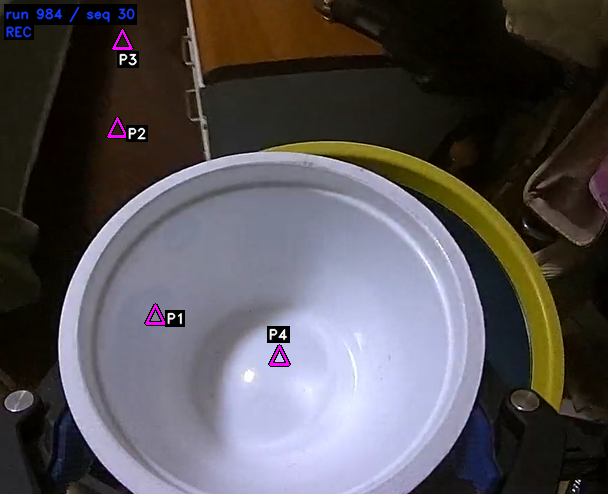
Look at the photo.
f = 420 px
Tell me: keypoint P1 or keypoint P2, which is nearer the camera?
Keypoint P1.
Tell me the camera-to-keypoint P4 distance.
Around 11.3 centimeters.
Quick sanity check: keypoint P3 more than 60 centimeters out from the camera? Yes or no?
Yes.
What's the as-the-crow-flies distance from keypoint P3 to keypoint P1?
Around 179.9 centimeters.
